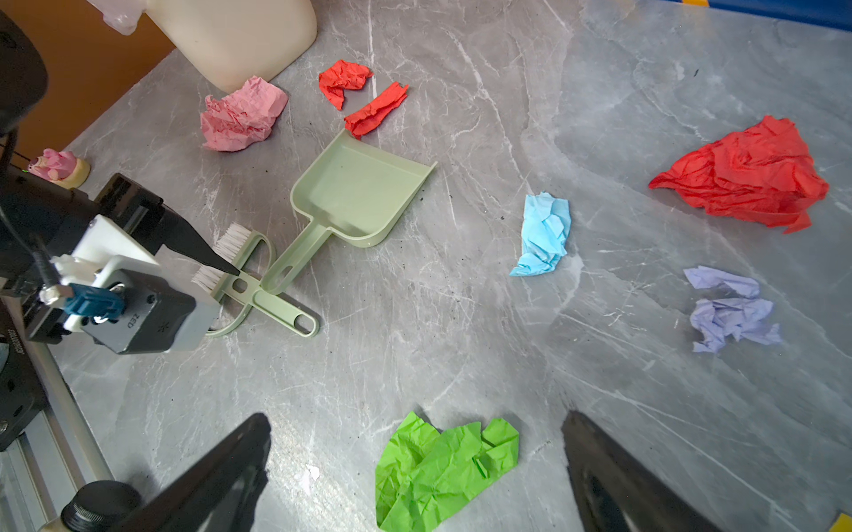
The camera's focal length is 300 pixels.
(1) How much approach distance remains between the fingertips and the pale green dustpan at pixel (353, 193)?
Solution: 10.2 inches
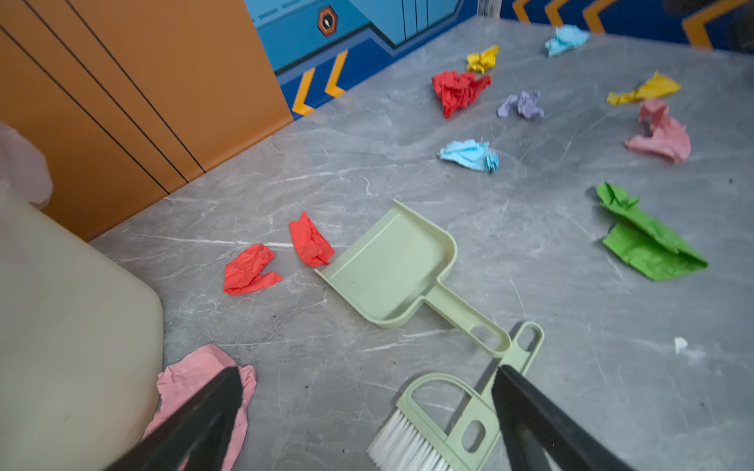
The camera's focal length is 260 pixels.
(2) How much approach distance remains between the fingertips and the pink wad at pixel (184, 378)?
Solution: 4.1 inches
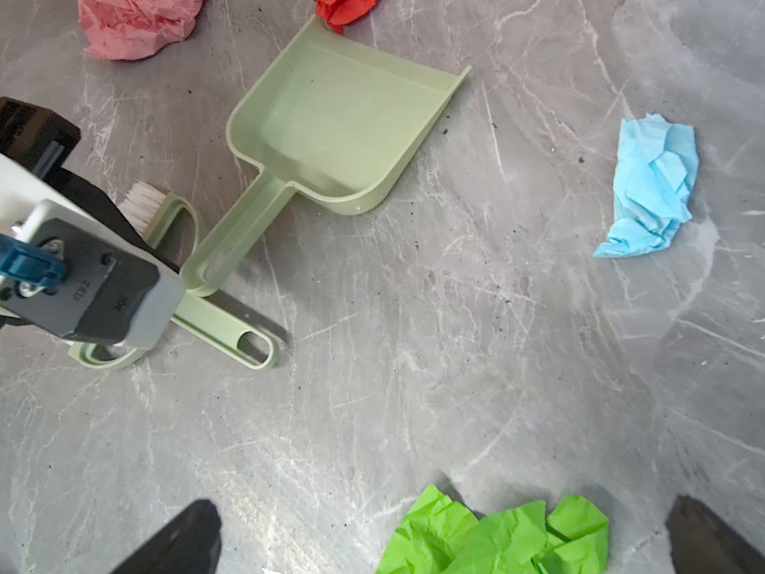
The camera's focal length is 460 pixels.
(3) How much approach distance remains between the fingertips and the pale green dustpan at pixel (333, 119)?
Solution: 9.7 inches
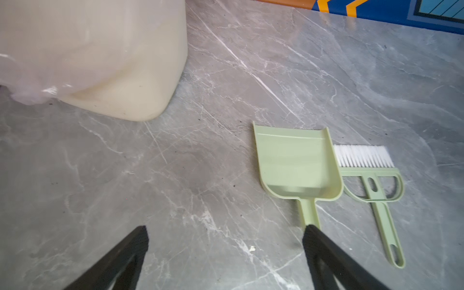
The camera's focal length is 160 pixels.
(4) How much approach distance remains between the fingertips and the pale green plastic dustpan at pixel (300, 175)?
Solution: 5.5 inches
